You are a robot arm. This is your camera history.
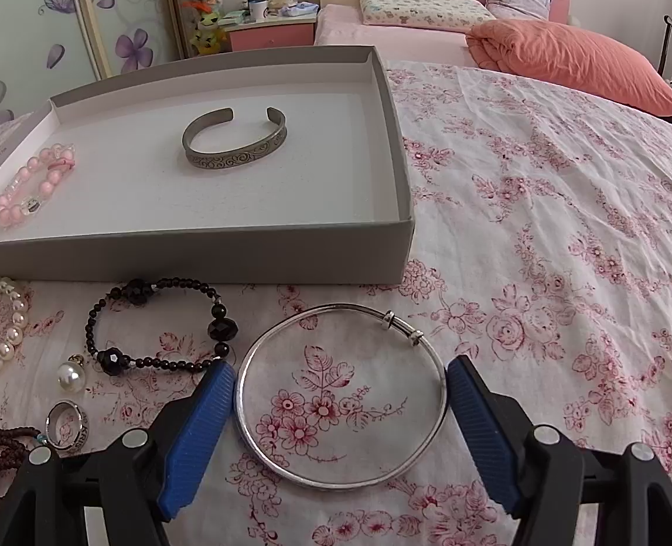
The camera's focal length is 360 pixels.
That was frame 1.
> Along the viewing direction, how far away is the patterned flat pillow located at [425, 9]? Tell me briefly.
129.5 cm or so.
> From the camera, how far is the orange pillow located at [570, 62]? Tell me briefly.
Looks like 74.8 cm.
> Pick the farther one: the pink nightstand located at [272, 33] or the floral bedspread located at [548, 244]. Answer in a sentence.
The pink nightstand is farther.
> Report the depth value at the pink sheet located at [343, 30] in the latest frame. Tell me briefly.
Looks like 129.6 cm.
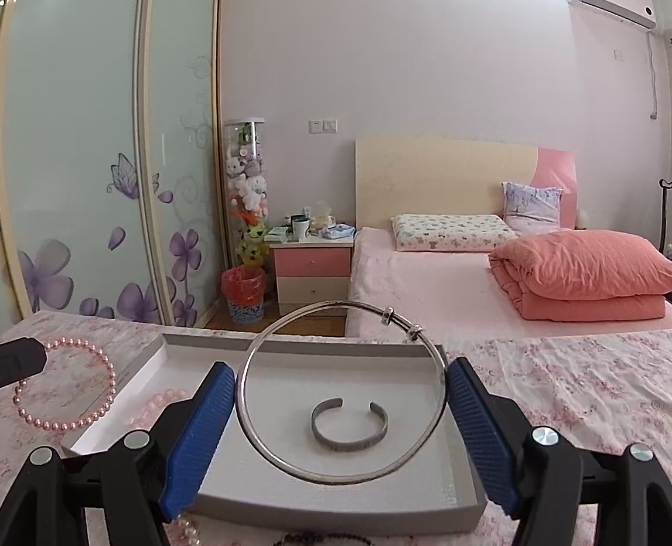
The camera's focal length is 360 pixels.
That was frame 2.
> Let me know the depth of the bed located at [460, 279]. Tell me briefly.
Roughly 143.7 cm.
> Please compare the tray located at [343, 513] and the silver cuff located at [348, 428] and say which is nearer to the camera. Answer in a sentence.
It looks like the tray is nearer.
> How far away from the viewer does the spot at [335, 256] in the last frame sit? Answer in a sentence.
Its depth is about 199.0 cm.
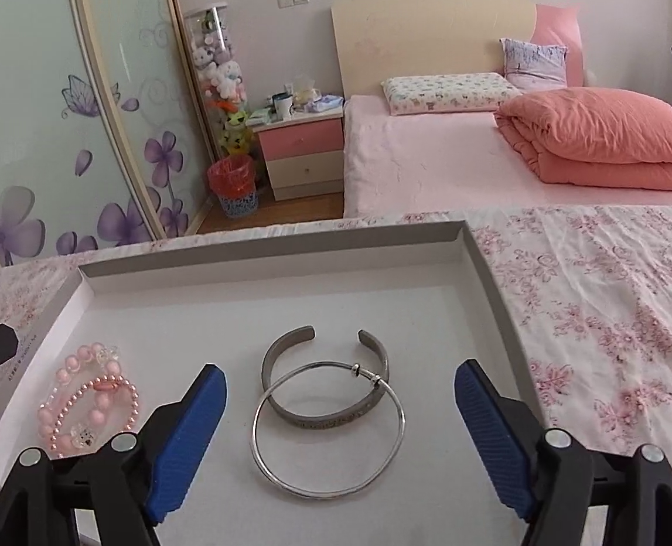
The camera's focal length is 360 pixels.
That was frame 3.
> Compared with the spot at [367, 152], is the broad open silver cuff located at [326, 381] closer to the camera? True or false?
True.
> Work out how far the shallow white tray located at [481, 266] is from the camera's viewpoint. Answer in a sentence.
It's 19.7 cm away.
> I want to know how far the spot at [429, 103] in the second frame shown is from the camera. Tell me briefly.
Around 200.7 cm.
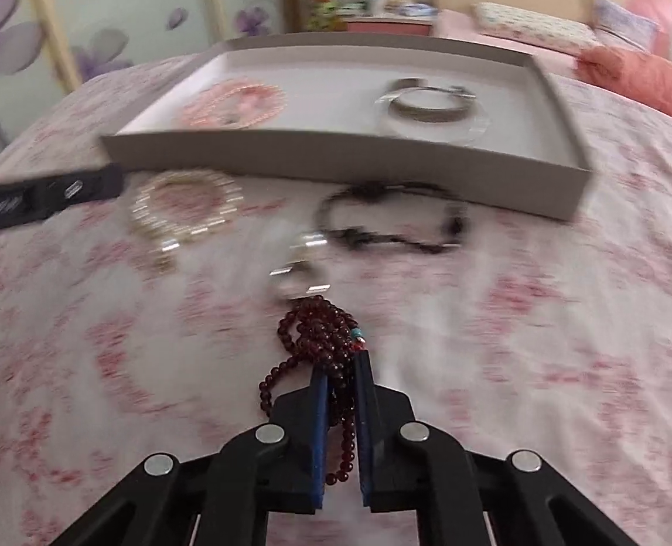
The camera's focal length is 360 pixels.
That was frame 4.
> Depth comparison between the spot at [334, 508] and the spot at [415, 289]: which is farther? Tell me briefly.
Farther: the spot at [415, 289]
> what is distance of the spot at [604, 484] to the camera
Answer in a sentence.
It's roughly 8.7 cm from the lens.
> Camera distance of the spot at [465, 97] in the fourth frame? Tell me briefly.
Roughly 24.4 cm.
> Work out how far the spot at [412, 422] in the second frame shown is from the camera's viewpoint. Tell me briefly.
Around 29.9 cm.
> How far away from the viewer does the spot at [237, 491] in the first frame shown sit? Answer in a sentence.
The camera is 9.7 cm from the spot at [237, 491] in the first frame shown.
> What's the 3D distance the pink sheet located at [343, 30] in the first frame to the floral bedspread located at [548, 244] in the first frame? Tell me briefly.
Around 153.3 cm.
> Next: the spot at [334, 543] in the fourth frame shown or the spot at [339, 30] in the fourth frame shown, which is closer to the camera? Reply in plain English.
The spot at [334, 543] in the fourth frame shown, by the look of it.
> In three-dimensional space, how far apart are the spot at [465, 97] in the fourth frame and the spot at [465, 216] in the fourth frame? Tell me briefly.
Around 13.5 cm.
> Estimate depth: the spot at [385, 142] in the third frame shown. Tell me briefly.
Somewhere near 127.1 cm.
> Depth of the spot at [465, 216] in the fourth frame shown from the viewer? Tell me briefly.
Estimated at 17.1 cm.
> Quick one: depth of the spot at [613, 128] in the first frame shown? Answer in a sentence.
Its depth is about 24.9 cm.
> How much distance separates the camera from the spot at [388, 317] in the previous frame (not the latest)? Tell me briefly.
21.4 cm from the camera.
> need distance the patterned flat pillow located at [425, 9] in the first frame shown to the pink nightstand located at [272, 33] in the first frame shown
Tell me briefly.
Roughly 75.3 cm.
